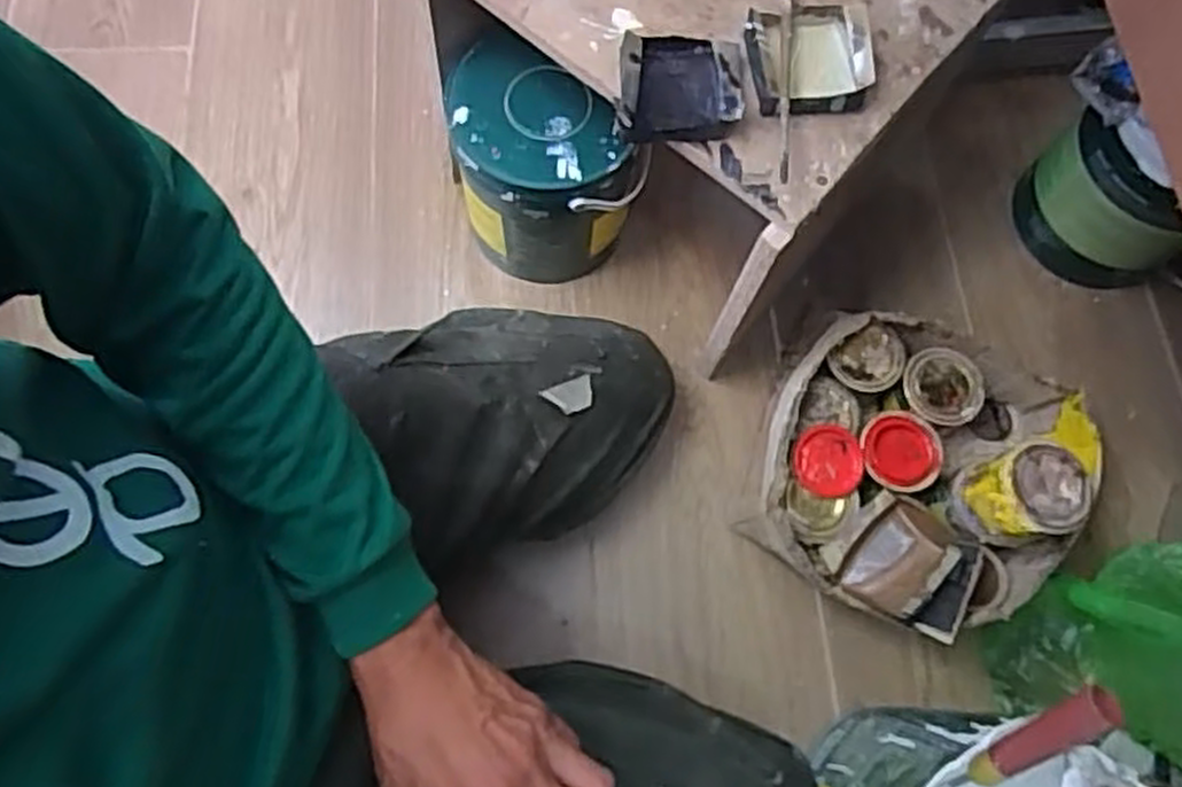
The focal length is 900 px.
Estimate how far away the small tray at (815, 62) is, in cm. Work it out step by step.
Endpoints: (747, 62), (875, 62)
True size ≈ 9.0 cm
Size in pixels = 875 - 747 = 128 px
Distance from the camera = focal length · true size / size in pixels = 900 · 9.0 / 128 = 63.3 cm
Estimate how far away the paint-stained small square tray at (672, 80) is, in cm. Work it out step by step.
Endpoints: (617, 103), (744, 102)
True size ≈ 8.8 cm
Size in pixels = √((744 - 617)² + (103 - 102)²) = 127 px
Distance from the camera = focal length · true size / size in pixels = 900 · 8.8 / 127 = 62.4 cm
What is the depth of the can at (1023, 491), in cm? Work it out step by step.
Endpoints: (951, 492), (1095, 491)
True size ≈ 11.7 cm
Size in pixels = √((1095 - 951)² + (492 - 491)²) = 144 px
Distance from the camera = focal length · true size / size in pixels = 900 · 11.7 / 144 = 73.1 cm
